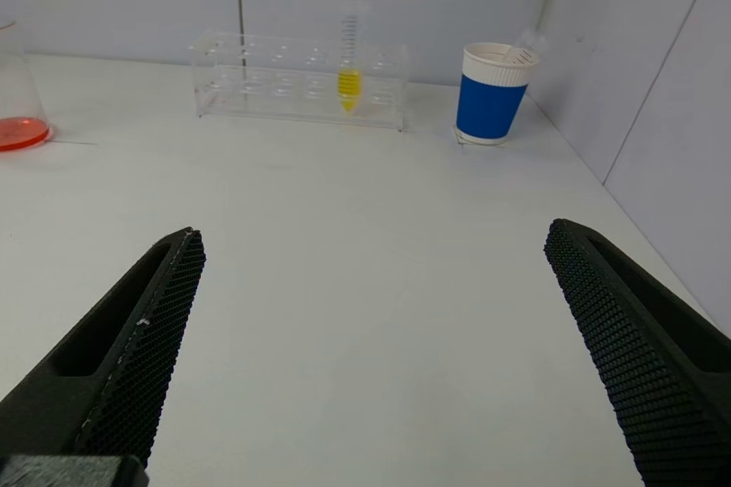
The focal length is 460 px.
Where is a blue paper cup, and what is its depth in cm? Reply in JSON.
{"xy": [495, 77], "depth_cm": 45.1}
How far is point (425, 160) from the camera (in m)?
0.464
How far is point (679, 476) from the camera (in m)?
0.075
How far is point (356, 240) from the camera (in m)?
0.352
